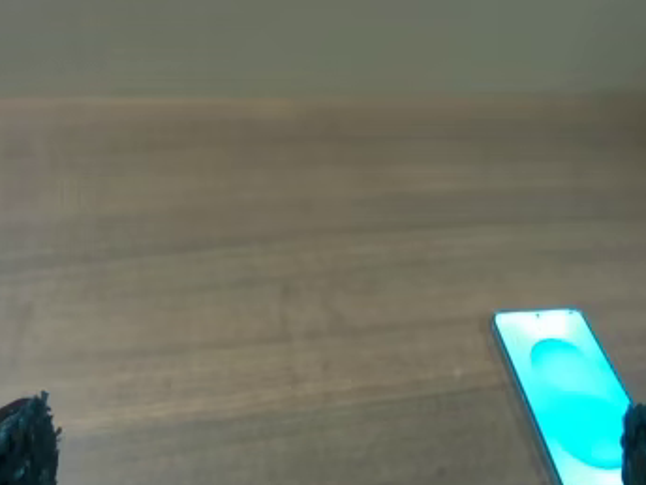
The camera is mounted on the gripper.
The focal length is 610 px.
Q: What is the current distance between the fingertips and the phone at (x=569, y=386)?
A: 332 mm.
